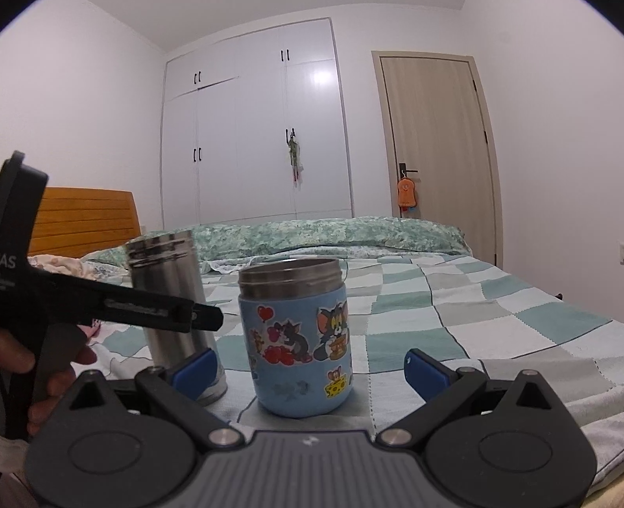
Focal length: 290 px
Measured point to point, the steel cup at (x=169, y=276) and the blue cartoon cup at (x=299, y=344) are one hundred thirteen millimetres apart.
Measured from the camera, the steel cup at (x=169, y=276) is two hundred seven millimetres away.
The image puts the blue cartoon cup at (x=299, y=344) at a depth of one hundred eighty-five millimetres.
As the crow flies, the spot at (x=450, y=158) to the spot at (x=128, y=189) is two thousand six hundred thirty millimetres.
By my estimate, the spot at (x=403, y=376) is two hundred thirty-two millimetres from the camera.
Comparing the spot at (x=125, y=452) and the spot at (x=488, y=62), the more distant object is the spot at (x=488, y=62).
